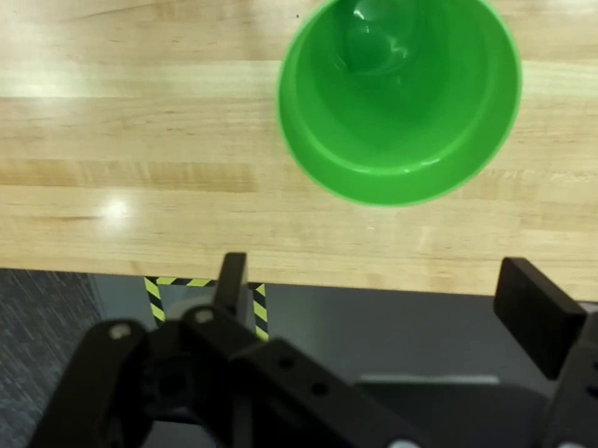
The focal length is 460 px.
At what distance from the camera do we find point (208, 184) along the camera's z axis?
0.370m

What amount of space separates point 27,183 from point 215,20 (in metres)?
0.224

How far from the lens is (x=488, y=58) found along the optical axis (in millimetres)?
180

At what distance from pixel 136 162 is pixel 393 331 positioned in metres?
1.487

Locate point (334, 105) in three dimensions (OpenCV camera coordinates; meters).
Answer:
(0.019, -0.063, 0.243)

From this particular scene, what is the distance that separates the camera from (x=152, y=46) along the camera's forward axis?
0.313 metres

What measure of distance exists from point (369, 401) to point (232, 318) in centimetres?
4.6

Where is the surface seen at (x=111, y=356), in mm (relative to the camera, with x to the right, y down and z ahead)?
(-39, 28, 95)

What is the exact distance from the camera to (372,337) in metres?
1.729

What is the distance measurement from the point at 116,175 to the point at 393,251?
240 mm

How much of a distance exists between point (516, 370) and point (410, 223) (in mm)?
1625

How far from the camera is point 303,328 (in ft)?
5.759

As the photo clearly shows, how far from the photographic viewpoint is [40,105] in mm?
347

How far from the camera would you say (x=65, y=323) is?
171.6cm

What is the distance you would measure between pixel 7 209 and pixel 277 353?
1.342ft

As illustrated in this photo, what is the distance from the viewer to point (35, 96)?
34.3cm

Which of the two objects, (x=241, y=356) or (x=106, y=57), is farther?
(x=106, y=57)

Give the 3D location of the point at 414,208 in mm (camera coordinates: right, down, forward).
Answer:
(91, -12, 362)

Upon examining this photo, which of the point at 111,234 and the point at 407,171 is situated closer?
the point at 407,171

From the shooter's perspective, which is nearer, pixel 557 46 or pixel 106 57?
pixel 557 46

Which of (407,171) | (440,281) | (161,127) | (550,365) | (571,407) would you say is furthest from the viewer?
(440,281)

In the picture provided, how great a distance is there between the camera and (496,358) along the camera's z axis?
1.702m

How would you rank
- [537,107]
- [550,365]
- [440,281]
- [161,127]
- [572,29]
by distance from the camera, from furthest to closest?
[440,281] > [161,127] > [537,107] > [572,29] > [550,365]
